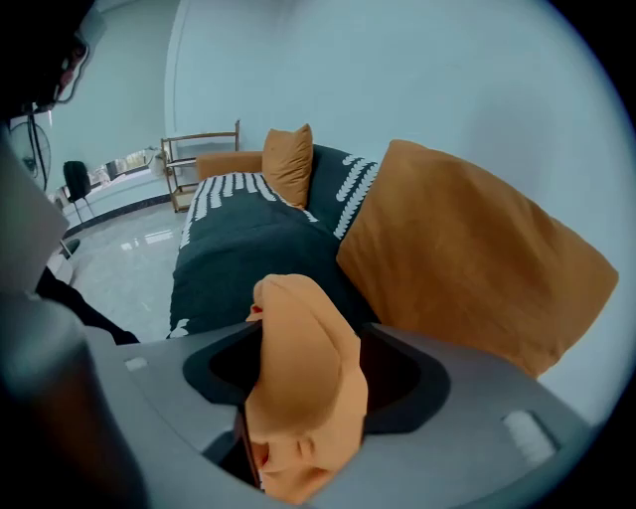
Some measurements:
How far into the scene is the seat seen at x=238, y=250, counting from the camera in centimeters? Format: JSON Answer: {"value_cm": 40.9}
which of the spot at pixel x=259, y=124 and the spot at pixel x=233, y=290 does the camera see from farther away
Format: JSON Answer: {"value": "spot at pixel x=259, y=124"}
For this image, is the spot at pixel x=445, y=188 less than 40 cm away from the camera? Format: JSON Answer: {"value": true}
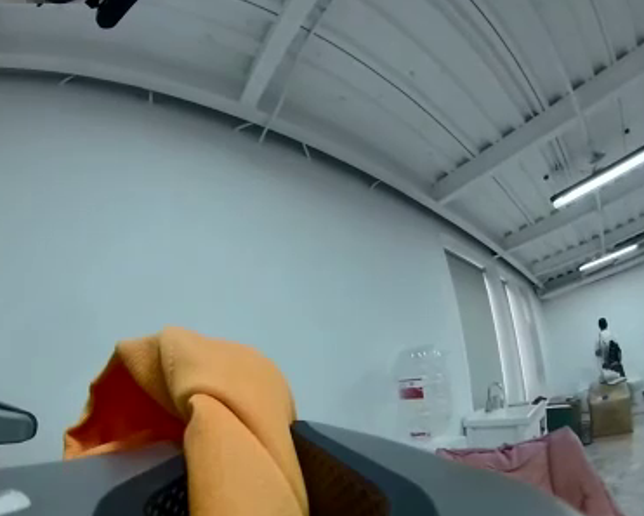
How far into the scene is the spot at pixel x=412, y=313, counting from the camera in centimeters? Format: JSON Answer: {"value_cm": 182.2}
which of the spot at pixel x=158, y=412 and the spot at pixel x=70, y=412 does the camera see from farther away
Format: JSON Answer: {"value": "spot at pixel x=70, y=412"}
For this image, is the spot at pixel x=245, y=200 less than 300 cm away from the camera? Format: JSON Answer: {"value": true}
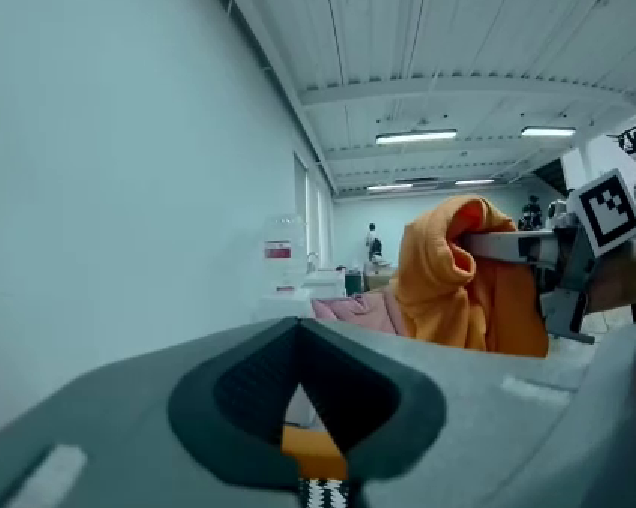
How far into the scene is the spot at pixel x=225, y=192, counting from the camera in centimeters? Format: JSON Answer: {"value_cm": 110.4}
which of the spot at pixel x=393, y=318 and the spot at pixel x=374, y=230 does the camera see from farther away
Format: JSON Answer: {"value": "spot at pixel x=374, y=230"}
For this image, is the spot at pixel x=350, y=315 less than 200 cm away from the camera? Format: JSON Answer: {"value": true}
